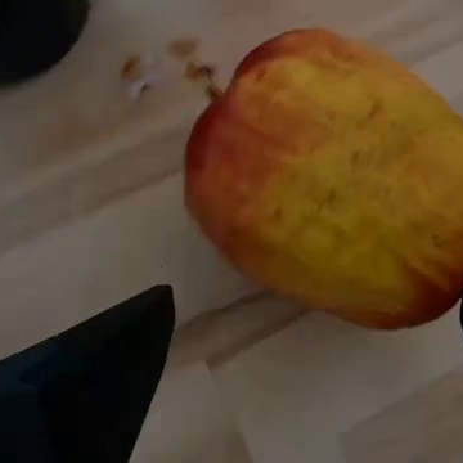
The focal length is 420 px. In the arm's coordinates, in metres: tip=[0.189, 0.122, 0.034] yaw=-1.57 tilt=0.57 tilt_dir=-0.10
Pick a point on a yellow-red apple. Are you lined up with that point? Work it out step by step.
Yellow-red apple: at (347, 181)
Spot straight below the gripper: (325, 307)
Error right in the picture ≈ 0.002 m
Error up in the picture ≈ 0.027 m
Picture right, in the arm's axes = (cos(yaw), sin(yaw)) = (cos(-1.57), sin(-1.57)) = (0.001, -1.000)
Picture up, in the arm's axes = (-sin(yaw), cos(yaw)) = (1.000, 0.001)
Move = error right × picture right + error up × picture up = 0.002 × (0.001, -1.000) + 0.027 × (1.000, 0.001) = (0.027, -0.002) m
New position = tip + move = (0.189, 0.122) + (0.027, -0.002) = (0.216, 0.120) m
Distance to move = √(0.027² + (-0.002)²) = 0.027 m
Lined up (within 0.02 m)? 0.027 ≥ 0.02, so no
